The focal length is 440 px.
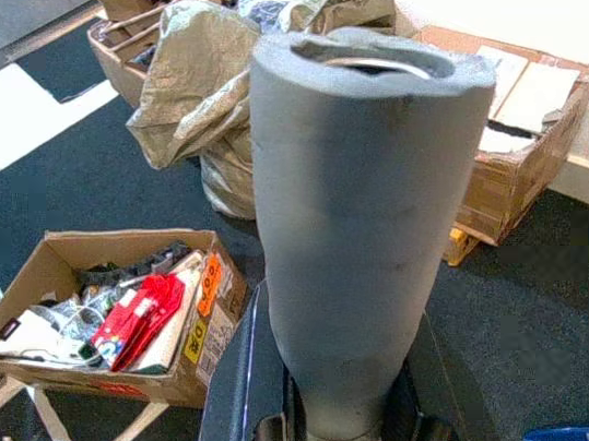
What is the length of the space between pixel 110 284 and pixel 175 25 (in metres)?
0.60

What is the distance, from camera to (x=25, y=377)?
917 mm

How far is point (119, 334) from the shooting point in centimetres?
86.2

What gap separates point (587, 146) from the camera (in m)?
0.88

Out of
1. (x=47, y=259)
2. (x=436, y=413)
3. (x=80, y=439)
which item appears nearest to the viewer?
(x=436, y=413)

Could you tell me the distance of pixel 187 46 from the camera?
0.89 meters

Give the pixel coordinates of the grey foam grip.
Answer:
[363, 205]

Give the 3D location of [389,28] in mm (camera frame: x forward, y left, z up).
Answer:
(1006, -215, 435)

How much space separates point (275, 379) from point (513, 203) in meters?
0.80

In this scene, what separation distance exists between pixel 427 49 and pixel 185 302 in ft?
2.70

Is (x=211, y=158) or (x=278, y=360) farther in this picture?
(x=211, y=158)

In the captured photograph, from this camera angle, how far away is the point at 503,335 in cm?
81.5

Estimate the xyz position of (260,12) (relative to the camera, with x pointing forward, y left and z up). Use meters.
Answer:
(1.011, 0.078, 0.476)

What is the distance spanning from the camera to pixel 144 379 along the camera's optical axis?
0.75 metres

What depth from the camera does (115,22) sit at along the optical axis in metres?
1.25

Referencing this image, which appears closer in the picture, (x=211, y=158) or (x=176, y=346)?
(x=176, y=346)

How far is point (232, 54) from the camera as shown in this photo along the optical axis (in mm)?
932

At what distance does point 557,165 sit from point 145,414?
0.98 m
